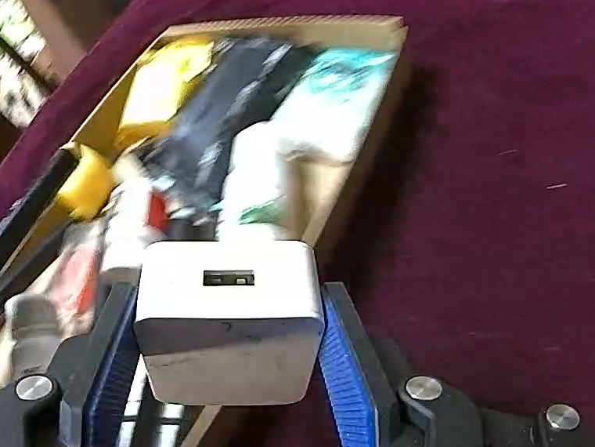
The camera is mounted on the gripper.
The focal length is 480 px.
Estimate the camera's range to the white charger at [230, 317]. 10.3 cm
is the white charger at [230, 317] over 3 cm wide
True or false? True
